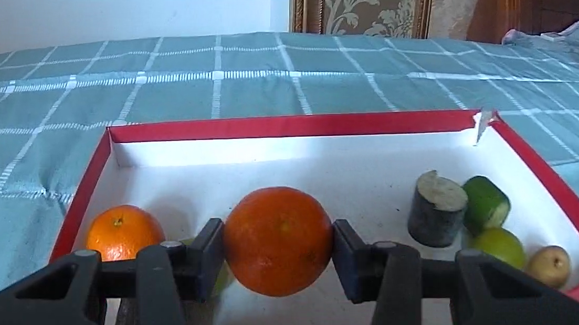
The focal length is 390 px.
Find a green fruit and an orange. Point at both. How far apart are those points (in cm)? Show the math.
Green fruit: pixel (498, 244), depth ~ 18.2 cm
Orange: pixel (277, 234), depth ~ 12.7 cm
Offset across the image ~ 12.3 cm
Depth offset = 18.2 - 12.7 = 5.5 cm
Distance = sqrt(offset across the image**2 + depth offset**2) = sqrt(12.3**2 + 5.5**2) = 13.5 cm
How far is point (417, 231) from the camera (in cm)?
22.6
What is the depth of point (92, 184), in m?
0.229
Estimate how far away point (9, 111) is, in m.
0.361
